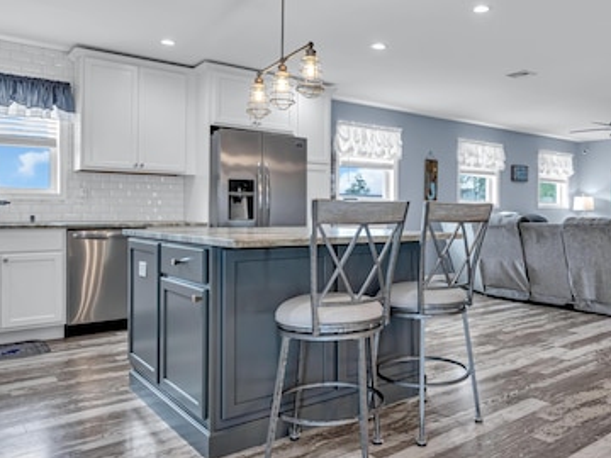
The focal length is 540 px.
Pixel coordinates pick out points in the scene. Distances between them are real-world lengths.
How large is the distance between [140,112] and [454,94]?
341cm

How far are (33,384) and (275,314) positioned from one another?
1.94 metres

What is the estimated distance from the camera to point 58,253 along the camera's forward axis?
15.1 ft

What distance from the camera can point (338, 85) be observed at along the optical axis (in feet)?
19.7

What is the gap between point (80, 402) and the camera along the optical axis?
3091 mm

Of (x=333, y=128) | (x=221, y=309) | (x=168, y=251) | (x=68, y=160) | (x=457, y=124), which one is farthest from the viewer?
(x=457, y=124)

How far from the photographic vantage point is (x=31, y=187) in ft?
16.5

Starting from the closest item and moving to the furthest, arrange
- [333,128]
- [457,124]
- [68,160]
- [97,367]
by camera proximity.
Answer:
[97,367] < [68,160] < [333,128] < [457,124]

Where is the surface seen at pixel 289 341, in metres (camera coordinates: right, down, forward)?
(-0.05, 0.47, 2.30)

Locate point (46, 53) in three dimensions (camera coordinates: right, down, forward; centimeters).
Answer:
(-216, -151, 498)

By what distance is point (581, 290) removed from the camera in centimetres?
503

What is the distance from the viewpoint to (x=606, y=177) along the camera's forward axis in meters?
9.29

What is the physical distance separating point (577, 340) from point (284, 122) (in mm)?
3461

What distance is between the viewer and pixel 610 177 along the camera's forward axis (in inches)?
362

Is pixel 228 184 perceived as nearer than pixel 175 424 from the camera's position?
No

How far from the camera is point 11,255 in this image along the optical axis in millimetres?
4431

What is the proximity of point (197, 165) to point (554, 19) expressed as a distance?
11.2ft

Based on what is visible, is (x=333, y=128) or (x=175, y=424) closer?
(x=175, y=424)

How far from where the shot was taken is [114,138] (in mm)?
5016

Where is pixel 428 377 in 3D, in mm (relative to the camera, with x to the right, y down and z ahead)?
(755, 899, 3217)

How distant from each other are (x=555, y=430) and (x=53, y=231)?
3.89 metres

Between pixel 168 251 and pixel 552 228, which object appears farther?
pixel 552 228

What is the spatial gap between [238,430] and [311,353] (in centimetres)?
44
